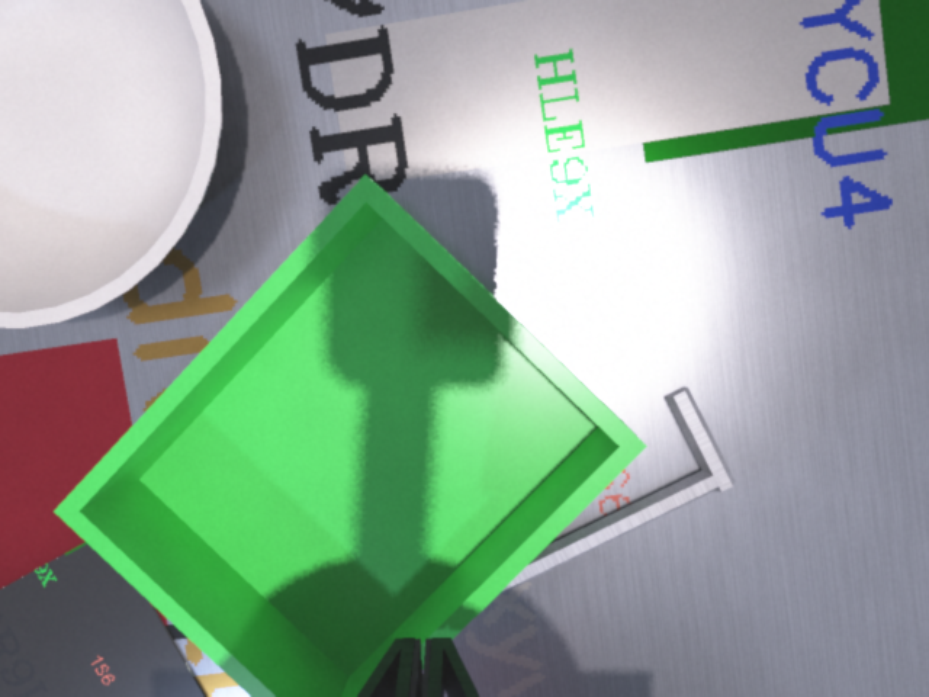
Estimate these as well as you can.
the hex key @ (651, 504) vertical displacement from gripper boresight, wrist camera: Up by 10 millimetres.
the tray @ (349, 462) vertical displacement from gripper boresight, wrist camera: Up by 17 millimetres.
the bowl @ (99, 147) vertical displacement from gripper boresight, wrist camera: Up by 84 millimetres.
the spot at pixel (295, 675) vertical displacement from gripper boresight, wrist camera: Down by 19 millimetres.
